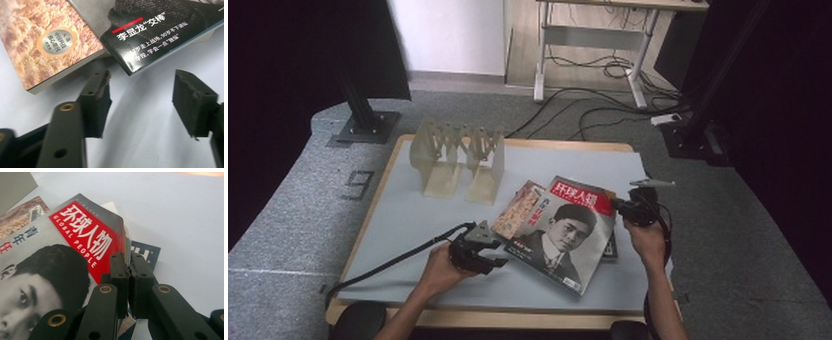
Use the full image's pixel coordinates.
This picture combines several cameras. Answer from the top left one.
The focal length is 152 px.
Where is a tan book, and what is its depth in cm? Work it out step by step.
Position in the image: (43, 38)
Edge pixels: (6, 49), (75, 10)
Apparent size = sqrt((75 - 6)^2 + (49 - 10)^2) = 79 px
Actual size: about 6.3 cm
Distance = focal length * actual size / apparent size = 152 * 6.3 / 79 = 12.1 cm
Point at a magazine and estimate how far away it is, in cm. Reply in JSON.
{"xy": [179, 31], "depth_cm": 10.4}
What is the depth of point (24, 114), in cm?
12.4
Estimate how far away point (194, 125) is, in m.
0.077
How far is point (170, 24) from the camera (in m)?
0.107
